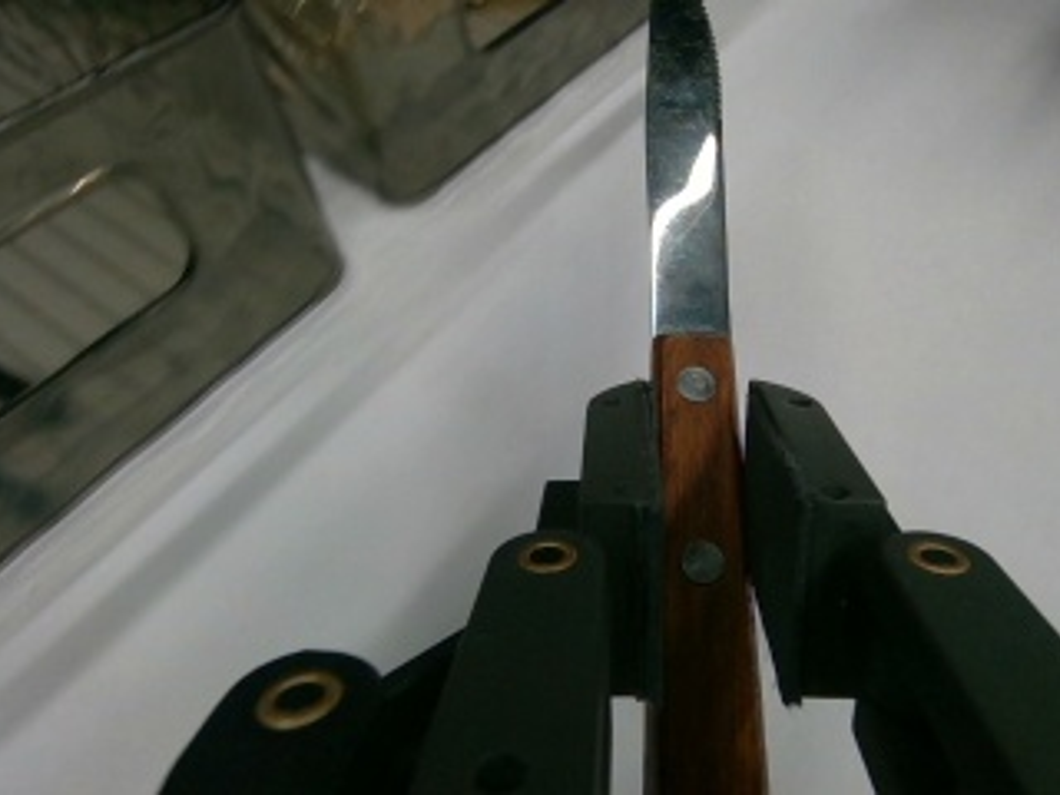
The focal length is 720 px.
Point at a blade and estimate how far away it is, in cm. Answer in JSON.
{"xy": [680, 134], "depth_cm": 13.1}
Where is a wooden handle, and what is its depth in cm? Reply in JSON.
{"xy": [707, 760], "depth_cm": 7.5}
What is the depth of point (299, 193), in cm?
16.8
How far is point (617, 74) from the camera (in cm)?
24.9
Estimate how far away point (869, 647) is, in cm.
7.1
